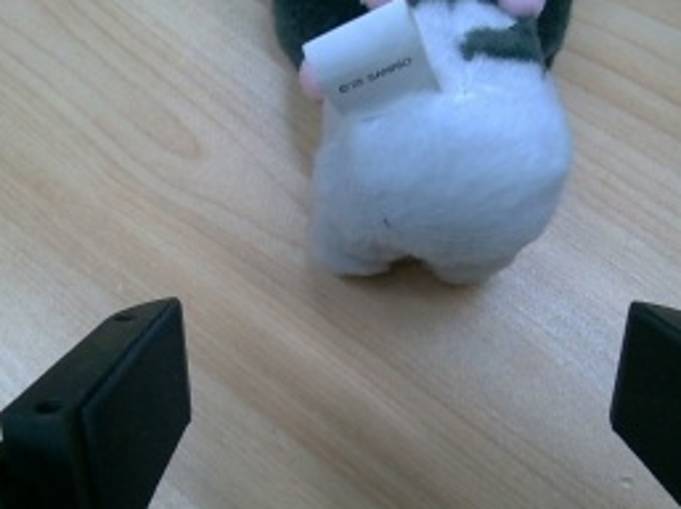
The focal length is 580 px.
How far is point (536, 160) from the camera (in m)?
0.102
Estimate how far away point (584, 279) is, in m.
0.146
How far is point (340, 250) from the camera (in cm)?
12.5
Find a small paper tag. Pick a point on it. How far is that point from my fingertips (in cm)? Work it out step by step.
Where the fingertips would meet: at (399, 346), depth ≈ 11.2 cm
Small paper tag: at (372, 56), depth ≈ 9.0 cm
Ahead = object depth - fingertip depth = 9.0 - 11.2 = -2.2 cm
Right of the fingertips ≈ -0.6 cm
Down from the fingertips ≈ -4.7 cm
Total distance = √(ahead² + right² + down²) = √((-2.2)² + (-0.6)² + (-4.7)²) = 5.2 cm
